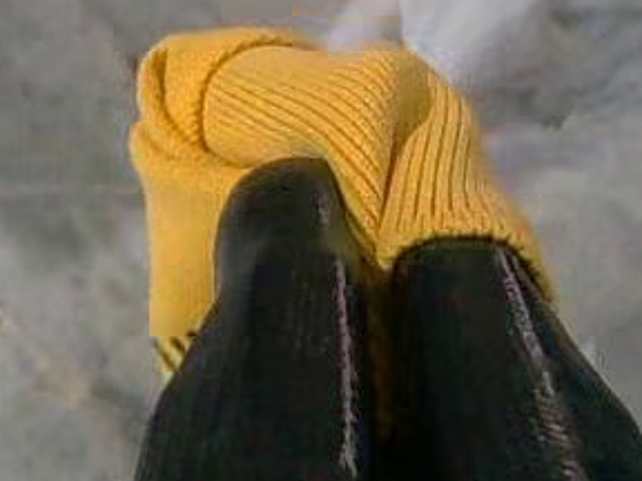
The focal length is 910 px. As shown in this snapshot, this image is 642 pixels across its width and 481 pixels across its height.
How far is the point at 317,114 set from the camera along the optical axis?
9.5cm

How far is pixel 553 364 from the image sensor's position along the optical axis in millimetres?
65

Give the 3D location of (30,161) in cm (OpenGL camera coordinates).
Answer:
(-29.7, 8.1, -91.5)

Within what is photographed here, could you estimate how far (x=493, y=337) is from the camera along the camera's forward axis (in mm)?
66

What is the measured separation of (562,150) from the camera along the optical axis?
99.9cm

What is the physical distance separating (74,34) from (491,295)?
1.003 metres

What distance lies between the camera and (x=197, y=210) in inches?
4.56

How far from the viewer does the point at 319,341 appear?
6.7 centimetres

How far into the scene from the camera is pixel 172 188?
118 mm

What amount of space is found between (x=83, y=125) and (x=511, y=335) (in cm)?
92.4

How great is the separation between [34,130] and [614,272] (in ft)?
2.017

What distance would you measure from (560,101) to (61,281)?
1.918ft

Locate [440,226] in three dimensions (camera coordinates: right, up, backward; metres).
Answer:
(0.010, 0.001, -0.080)

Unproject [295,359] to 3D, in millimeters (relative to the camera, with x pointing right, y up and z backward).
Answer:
(-2, -8, -66)

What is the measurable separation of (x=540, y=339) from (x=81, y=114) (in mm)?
932

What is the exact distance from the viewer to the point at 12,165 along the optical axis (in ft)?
2.986

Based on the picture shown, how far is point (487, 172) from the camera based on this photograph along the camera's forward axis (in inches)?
3.57
